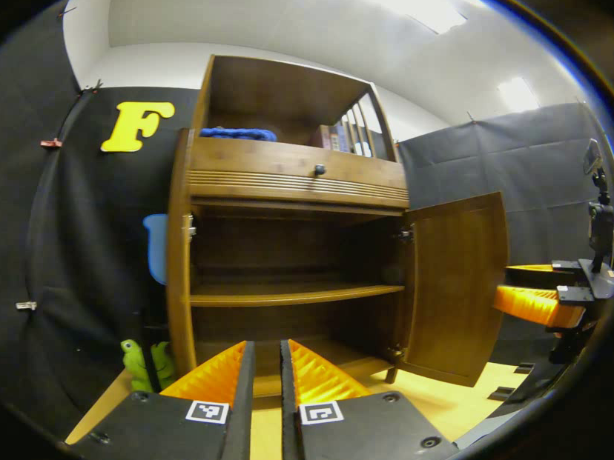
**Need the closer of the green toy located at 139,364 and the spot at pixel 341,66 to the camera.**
The nearer one is the green toy located at 139,364.

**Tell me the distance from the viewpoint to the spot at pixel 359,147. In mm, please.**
978 millimeters or so.

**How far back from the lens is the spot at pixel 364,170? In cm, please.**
That's 59.1 centimeters.

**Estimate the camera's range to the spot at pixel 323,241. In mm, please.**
The spot at pixel 323,241 sits about 932 millimeters away.

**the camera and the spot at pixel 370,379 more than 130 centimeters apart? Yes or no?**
No.

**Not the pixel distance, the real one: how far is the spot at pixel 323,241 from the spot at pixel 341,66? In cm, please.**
209.5 centimeters or so.

